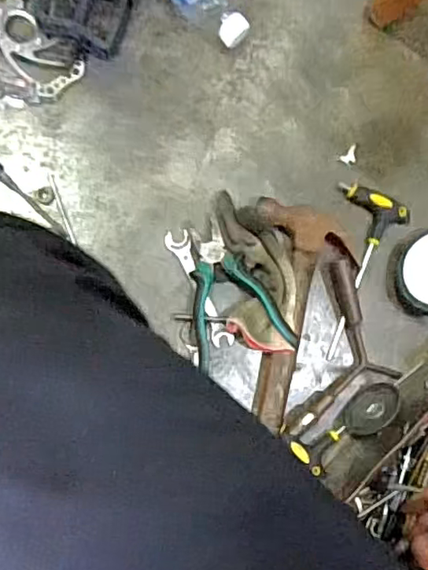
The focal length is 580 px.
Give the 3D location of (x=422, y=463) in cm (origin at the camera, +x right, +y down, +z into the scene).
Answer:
(25.1, 21.3, 67.0)

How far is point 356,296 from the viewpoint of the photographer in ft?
2.349

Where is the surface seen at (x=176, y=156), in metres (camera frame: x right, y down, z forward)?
(-0.044, -0.148, 0.725)

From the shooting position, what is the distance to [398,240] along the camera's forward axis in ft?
2.443

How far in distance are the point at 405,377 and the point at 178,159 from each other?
385 millimetres

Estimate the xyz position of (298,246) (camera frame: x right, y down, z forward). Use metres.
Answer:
(0.102, -0.043, 0.714)

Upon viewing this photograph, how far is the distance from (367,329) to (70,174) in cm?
41.2

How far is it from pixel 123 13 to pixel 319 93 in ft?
0.801

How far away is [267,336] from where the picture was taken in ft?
2.267

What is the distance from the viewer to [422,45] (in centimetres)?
77.5

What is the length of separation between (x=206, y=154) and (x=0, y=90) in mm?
243

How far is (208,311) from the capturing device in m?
0.706

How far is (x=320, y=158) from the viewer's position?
2.441 ft

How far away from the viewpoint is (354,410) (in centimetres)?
71.2

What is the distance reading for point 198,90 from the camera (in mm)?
733

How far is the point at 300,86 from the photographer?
0.751 meters

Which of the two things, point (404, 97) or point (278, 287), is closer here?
point (278, 287)

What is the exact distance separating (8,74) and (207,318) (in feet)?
1.162

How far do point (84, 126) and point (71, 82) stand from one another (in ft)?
0.163
